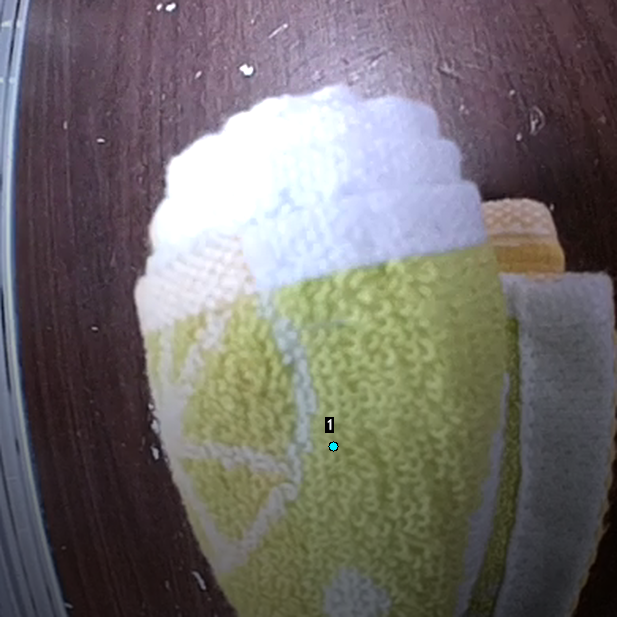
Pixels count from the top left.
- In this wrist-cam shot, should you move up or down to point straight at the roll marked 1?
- Up
